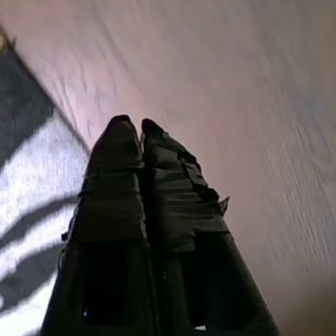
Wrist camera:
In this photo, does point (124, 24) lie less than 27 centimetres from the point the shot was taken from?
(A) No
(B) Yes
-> (A)
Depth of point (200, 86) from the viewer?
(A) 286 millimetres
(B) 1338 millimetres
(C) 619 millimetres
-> (C)
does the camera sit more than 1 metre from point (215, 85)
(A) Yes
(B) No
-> (B)
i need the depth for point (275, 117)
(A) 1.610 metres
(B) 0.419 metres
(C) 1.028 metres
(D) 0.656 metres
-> (D)
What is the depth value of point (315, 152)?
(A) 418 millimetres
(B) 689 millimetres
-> (B)
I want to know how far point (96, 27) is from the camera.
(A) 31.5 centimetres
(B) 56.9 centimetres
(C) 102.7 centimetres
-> (B)
